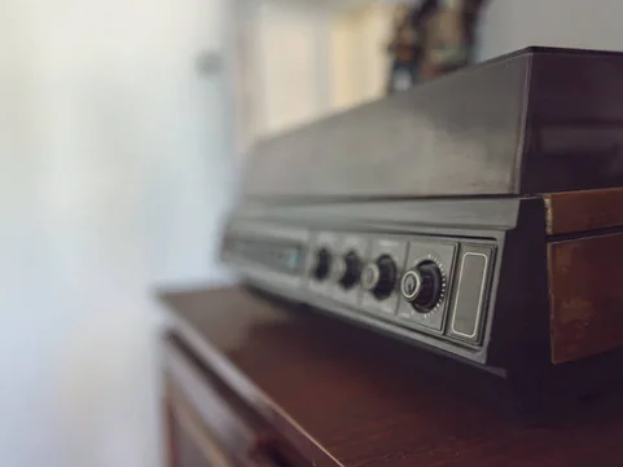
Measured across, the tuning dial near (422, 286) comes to 41 millimeters.
